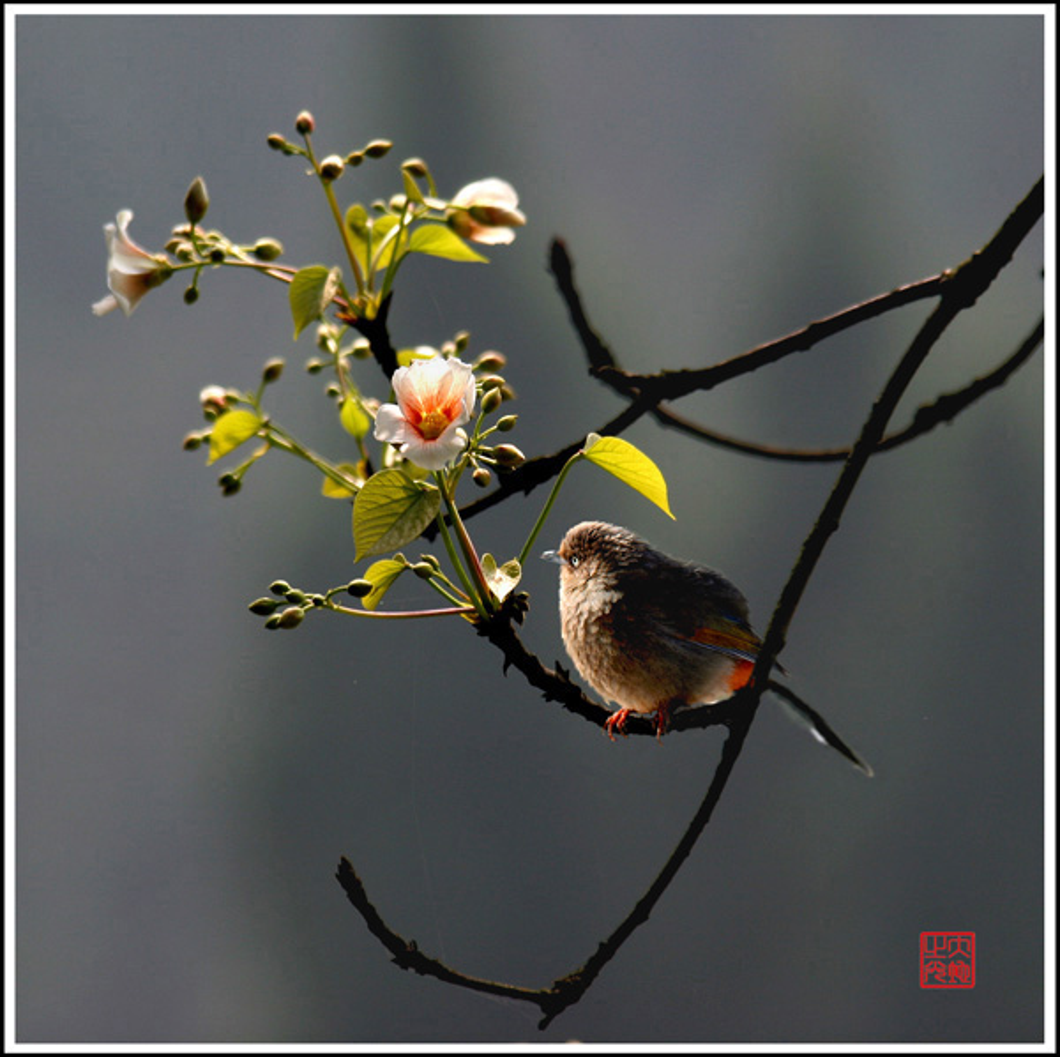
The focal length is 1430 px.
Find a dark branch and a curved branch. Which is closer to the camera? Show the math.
Dark branch: at (893, 441), depth ≈ 84.3 cm
Curved branch: at (769, 649), depth ≈ 66.7 cm
Comparison: 66.7 < 84.3
Answer: curved branch
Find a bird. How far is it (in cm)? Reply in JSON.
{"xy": [658, 628], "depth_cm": 80.7}
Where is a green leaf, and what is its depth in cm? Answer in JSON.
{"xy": [628, 467], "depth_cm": 67.2}
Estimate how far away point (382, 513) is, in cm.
65.6
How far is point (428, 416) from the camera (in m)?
0.65
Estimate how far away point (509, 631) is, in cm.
67.7
